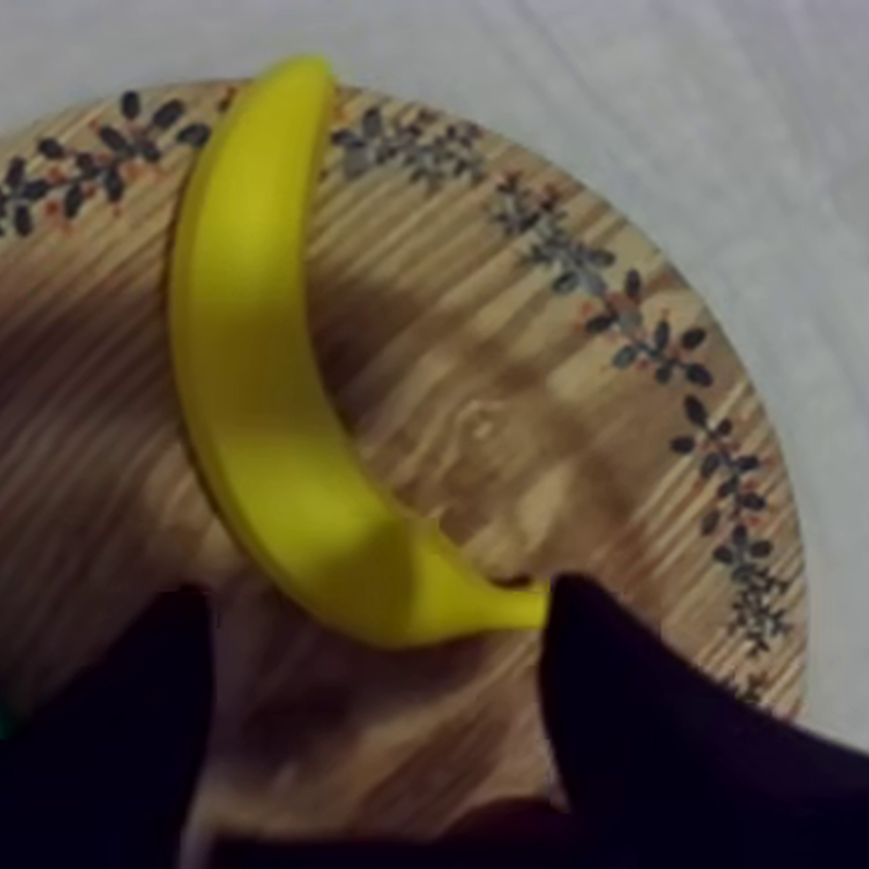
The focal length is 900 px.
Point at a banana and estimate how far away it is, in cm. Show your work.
Position in the image: (368, 565)
Opposite edges: (210, 140), (420, 644)
Size in pixels = √((420 − 210)² + (644 − 140)²) = 546 px
True size ≈ 13.5 cm
Depth = focal length × true size / size in pixels = 900 × 13.5 / 546 = 22.3 cm
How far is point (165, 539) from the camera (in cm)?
23.0
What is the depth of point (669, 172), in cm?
25.2
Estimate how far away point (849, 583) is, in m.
0.261
